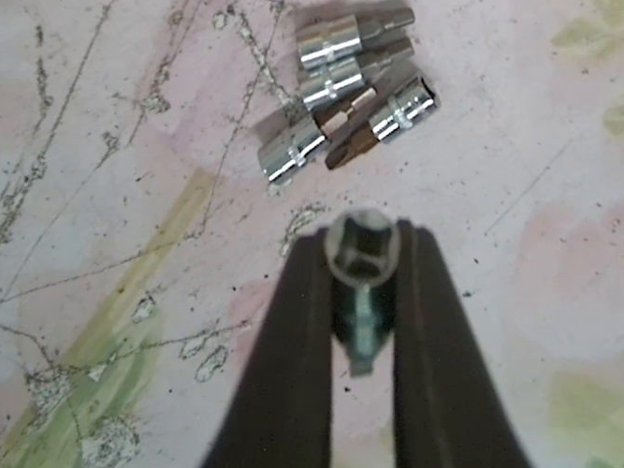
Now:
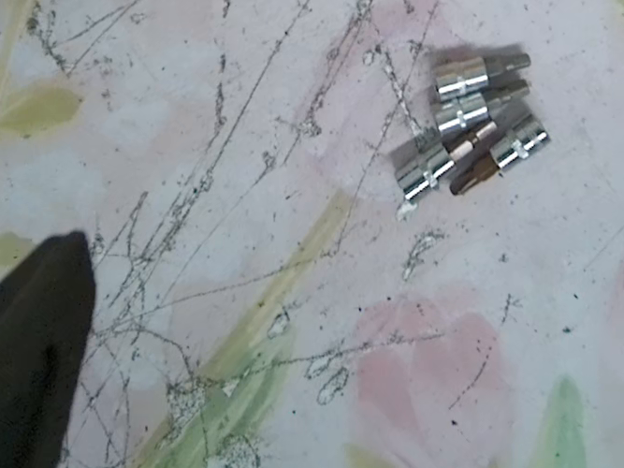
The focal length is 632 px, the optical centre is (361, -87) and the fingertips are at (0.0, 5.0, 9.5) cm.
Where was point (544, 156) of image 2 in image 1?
[437, 120]
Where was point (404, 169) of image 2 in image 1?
[271, 144]
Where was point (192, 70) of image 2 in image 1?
[2, 46]
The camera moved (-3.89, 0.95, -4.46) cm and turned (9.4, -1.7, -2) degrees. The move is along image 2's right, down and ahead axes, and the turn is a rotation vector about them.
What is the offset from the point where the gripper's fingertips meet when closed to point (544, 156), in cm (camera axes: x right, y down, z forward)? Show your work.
Match in image 1: (437, 120)
Lens distortion: small
Corrected for the turn = (437, 120) rotated by (-9.4, 1.7, 2) degrees = (453, 247)
Shift in x = 453 - 544 = -91 px
Pixels from centre = 453 - 361 = 92 px
Depth = (focal length * move right - pixels from centre * move ahead) / shift = (632 * (-3.89) - 92 * (-4.46)) / (-91) = (-2458.48 - (-410.32)) / (-91) = -2048.16 / (-91) = 22.5 cm
Right of the camera ≈ 6.6 cm
Down from the camera ≈ 8.1 cm
Offset = (right, down, depth) - fingertips = (6.6, 8.1, 22.5) - (0.0, 5.0, 9.5) = (6.6, 3.1, 13.0) cm
Is that point where the fingertips would close? no
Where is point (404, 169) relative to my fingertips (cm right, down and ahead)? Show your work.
Match in image 1: (271, 144)
Lens distortion: small
Corrected for the turn = (271, 144) rotated by (-9.4, 1.7, 2) degrees = (273, 266)
Shift in x = 273 - 404 = -131 px
Pixels from centre = 273 - 361 = -88 px
Depth = (focal length * move right - pixels from centre * move ahead) / shift = (632 * (-3.89) - (-88) * (-4.46)) / (-131) = (-2458.48 - 392.48) / (-131) = -2850.96 / (-131) = 21.8 cm
Right of the camera ≈ 1.5 cm
Down from the camera ≈ 8.3 cm
Offset = (right, down, depth) - fingertips = (1.5, 8.3, 21.8) - (0.0, 5.0, 9.5) = (1.5, 3.3, 12.3) cm
Is that point where the fingertips would close? no
